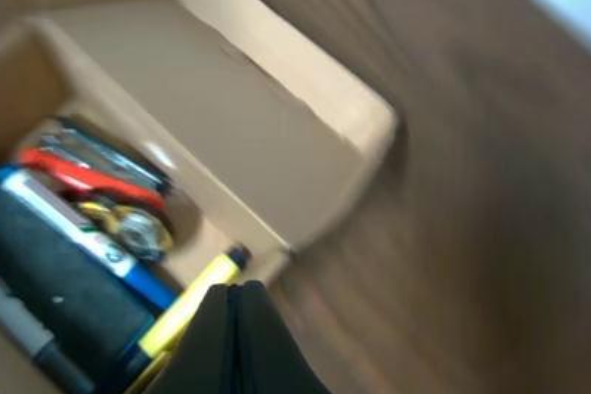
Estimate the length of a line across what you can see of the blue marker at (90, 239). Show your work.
Actual size ≈ 13.7 cm
Opposite edges: (0, 168), (172, 303)
Size in pixels = √((172 - 0)² + (303 - 168)²) = 219 px
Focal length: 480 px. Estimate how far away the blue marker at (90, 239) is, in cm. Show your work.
Depth = focal length · actual size / size in pixels = 480 · 13.7 / 219 = 30.0 cm
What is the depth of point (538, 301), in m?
0.34
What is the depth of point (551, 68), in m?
0.41
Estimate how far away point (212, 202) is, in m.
0.28
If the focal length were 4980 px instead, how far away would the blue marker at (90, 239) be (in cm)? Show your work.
Depth = focal length · actual size / size in pixels = 4980 · 13.7 / 219 = 311.5 cm
